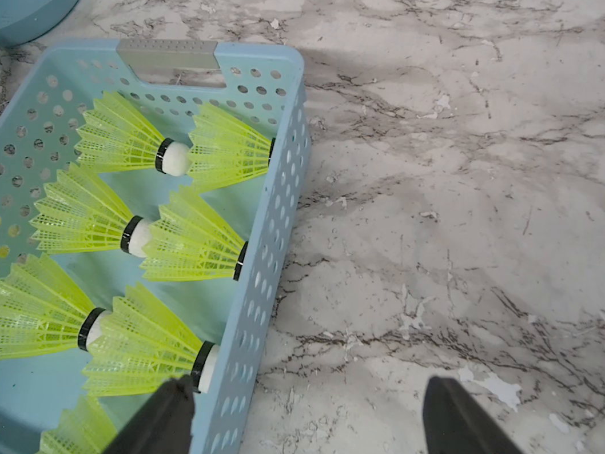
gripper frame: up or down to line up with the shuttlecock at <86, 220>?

down

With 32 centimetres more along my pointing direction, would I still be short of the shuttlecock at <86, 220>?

no

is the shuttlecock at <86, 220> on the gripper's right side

no

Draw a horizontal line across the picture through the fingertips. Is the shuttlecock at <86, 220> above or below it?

above

